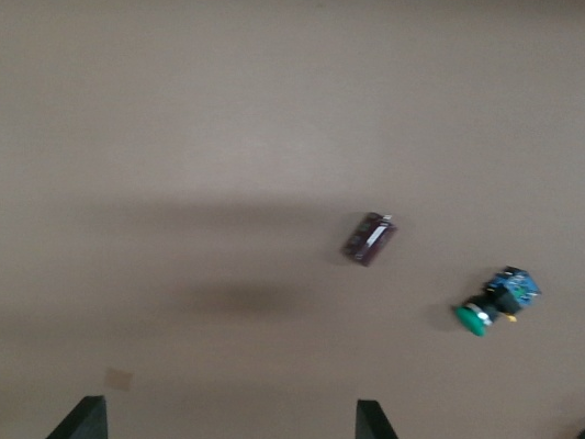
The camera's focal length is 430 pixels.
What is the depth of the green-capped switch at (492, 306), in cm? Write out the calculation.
Physical size ≈ 8.2 cm
Edge pixels: (466, 328), (530, 276)
Size in pixels = sqrt((530 - 466)^2 + (328 - 276)^2) = 82 px
Depth = focal length * physical size / size in pixels = 430 * 8.2 / 82 = 43.0 cm
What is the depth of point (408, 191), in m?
0.441
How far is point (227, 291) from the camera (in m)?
0.461
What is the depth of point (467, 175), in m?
0.438
